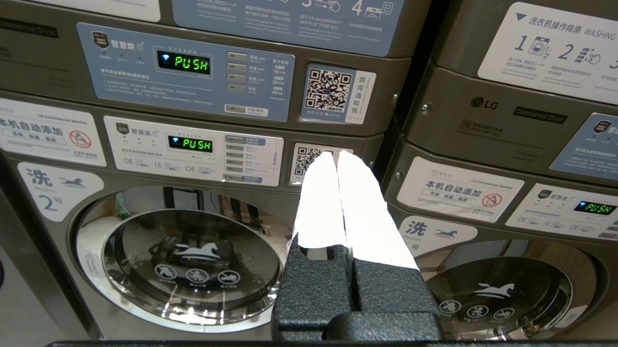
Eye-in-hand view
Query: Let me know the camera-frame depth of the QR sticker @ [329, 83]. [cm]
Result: 45.8 centimetres
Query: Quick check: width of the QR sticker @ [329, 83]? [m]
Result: 0.062 metres
